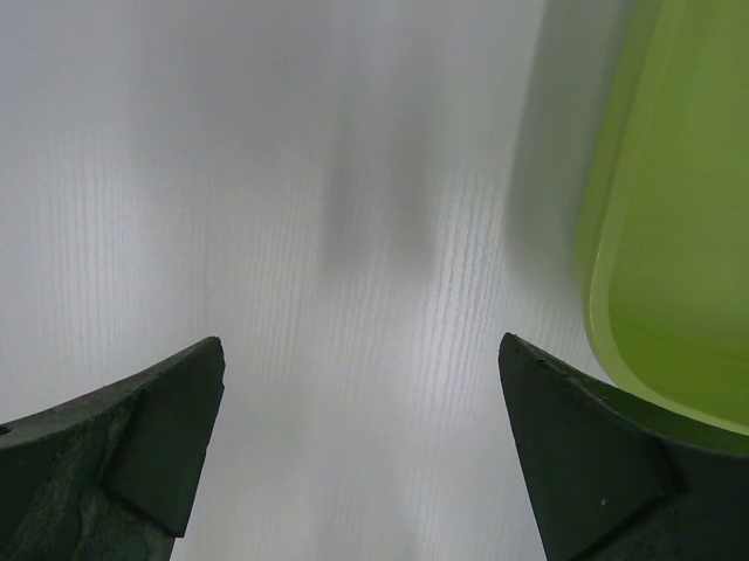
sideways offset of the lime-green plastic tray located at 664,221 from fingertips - 164 mm right
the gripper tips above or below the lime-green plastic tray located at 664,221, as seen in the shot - below
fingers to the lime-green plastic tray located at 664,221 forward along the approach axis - 107 mm
